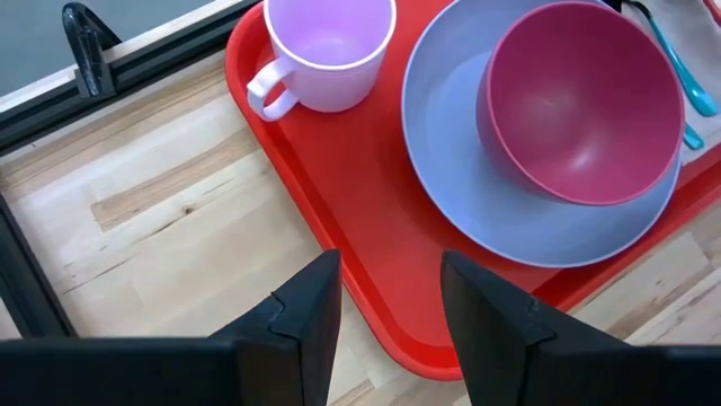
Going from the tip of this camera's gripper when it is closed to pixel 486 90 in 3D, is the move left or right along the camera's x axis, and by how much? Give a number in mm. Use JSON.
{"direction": "right", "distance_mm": 72}

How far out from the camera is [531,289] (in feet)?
1.04

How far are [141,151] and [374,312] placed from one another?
9.11 inches

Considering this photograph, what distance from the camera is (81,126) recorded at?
11.66 inches

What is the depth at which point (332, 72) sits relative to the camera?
232 millimetres

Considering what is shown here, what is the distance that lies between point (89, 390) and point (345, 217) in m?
0.27

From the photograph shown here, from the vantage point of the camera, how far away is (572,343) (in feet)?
0.19

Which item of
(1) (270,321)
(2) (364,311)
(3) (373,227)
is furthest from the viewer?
(3) (373,227)

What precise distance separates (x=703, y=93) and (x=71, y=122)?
0.57m

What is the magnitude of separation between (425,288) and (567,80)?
21.1cm

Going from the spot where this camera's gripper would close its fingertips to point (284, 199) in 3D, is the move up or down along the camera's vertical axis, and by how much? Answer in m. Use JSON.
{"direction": "up", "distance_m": 0.025}

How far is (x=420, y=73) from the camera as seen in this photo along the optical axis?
1.005 ft

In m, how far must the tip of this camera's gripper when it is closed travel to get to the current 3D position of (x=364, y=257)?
0.20

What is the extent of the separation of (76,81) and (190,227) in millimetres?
141

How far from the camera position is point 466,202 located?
31.5 centimetres

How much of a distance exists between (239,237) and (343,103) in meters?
0.14

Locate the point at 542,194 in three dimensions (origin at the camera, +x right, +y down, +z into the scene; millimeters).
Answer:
(125, -8, 254)

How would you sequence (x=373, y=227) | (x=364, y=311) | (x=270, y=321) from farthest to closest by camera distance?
(x=373, y=227)
(x=364, y=311)
(x=270, y=321)

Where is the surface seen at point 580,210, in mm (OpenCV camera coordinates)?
(194, 4, 324)

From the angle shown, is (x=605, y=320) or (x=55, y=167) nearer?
(x=55, y=167)

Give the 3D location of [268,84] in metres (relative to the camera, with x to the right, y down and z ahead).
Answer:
(-0.061, -0.078, 0.234)

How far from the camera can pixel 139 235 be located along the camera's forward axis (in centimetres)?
29.2

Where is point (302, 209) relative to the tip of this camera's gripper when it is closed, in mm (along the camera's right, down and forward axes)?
(-58, -16, 176)

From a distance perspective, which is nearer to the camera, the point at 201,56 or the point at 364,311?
the point at 364,311

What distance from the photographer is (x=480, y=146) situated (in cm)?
32.4

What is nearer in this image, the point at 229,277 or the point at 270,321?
the point at 270,321

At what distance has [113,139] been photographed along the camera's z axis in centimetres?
29.8
